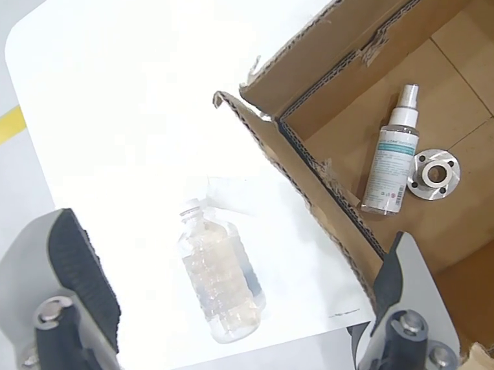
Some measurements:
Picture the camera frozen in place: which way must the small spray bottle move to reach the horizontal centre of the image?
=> left
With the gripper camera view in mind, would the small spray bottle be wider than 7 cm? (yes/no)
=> no
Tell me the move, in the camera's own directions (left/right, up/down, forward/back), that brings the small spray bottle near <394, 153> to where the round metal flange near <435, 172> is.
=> right by 5.5 cm, down by 1.6 cm, forward by 1.7 cm
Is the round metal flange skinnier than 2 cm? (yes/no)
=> no
